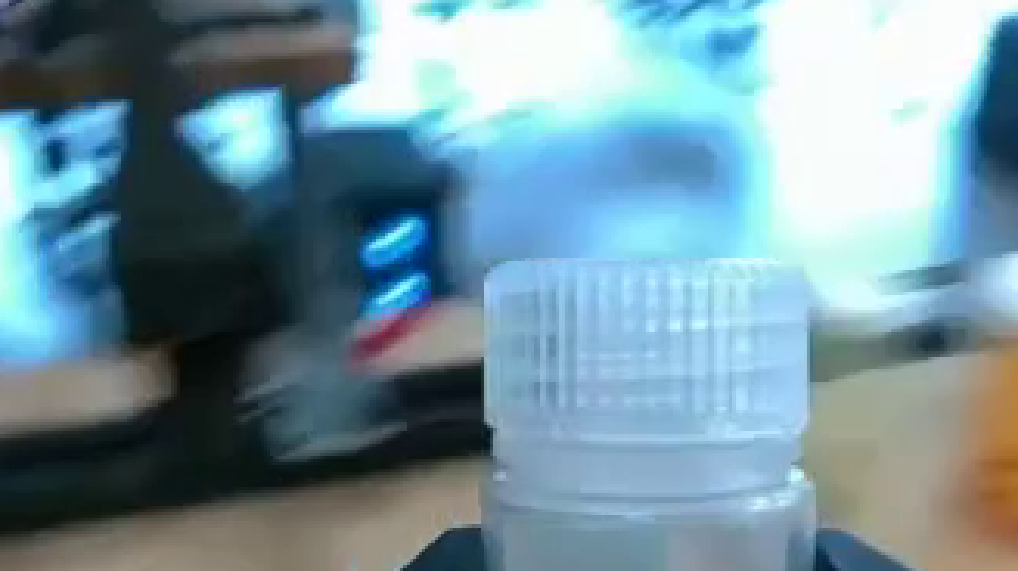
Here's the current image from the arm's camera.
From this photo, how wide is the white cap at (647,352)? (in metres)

0.016 m.

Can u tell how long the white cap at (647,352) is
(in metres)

0.030 m.

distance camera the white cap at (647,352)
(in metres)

0.088 m.

